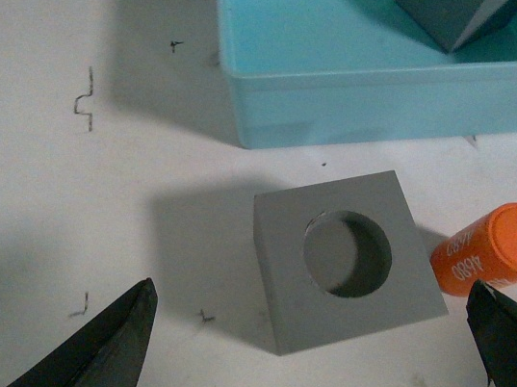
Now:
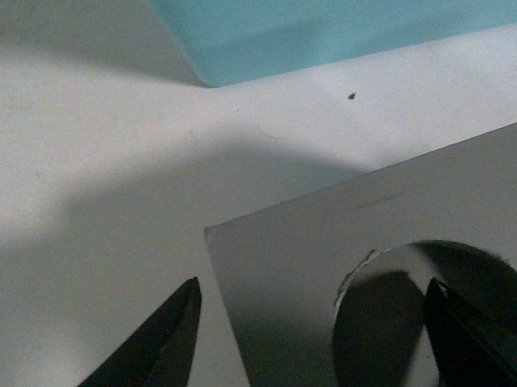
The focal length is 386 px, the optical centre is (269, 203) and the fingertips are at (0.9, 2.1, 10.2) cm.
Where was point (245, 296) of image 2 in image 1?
[269, 221]
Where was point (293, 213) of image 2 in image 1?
[292, 193]
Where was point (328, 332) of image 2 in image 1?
[302, 240]
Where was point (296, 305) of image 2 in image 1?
[289, 227]
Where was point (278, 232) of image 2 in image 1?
[285, 199]
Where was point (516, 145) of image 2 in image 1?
[384, 180]
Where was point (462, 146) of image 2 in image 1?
[362, 177]
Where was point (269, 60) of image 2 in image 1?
[281, 138]
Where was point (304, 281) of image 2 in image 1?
[294, 219]
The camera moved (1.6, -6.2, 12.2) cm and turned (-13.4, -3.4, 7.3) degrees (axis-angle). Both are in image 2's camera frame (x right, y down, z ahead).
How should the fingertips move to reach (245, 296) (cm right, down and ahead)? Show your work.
In image 1: (269, 221)
Lens distortion: small
With the camera's turn undone = (269, 221) rotated by (13.4, 3.4, -7.3) degrees = (289, 128)
Shift in y = 128 - 296 = -168 px
Pixels from centre = 128 - 203 = -75 px
Depth = (focal length × move down - pixels from centre × move ahead) / shift = (386 × (-6.2) - (-75) × 12.2) / (-168) = (-2393.2 - (-915)) / (-168) = -1478.2 / (-168) = 8.8 cm
Right of the camera = (x - centre x) × depth / focal length = (245 - 269) × 8.8 / 386 = -0.5 cm
Down from the camera = (y - centre y) × depth / focal length = (296 - 203) × 8.8 / 386 = 2.1 cm
From the fingertips = (right, down, depth) - fingertips = (-0.5, 2.1, 8.8) - (0.9, 2.1, 10.2) = (-1.4, 0.0, -1.4) cm
Would the fingertips close on that exact spot? yes
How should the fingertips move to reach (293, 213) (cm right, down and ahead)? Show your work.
In image 1: (292, 193)
Lens distortion: small
With the camera's turn undone = (292, 193) rotated by (13.4, 3.4, -7.3) degrees = (309, 96)
Shift in y = 96 - 213 = -117 px
Pixels from centre = 96 - 203 = -107 px
Depth = (focal length × move down - pixels from centre × move ahead) / shift = (386 × (-6.2) - (-107) × 12.2) / (-117) = (-2393.2 - (-1305.4)) / (-117) = -1087.8 / (-117) = 9.3 cm
Right of the camera = (x - centre x) × depth / focal length = (293 - 269) × 9.3 / 386 = 0.6 cm
Down from the camera = (y - centre y) × depth / focal length = (213 - 203) × 9.3 / 386 = 0.2 cm
From the fingertips = (right, down, depth) - fingertips = (0.6, 0.2, 9.3) - (0.9, 2.1, 10.2) = (-0.3, -1.9, -0.9) cm
Would the fingertips close on that exact spot? no
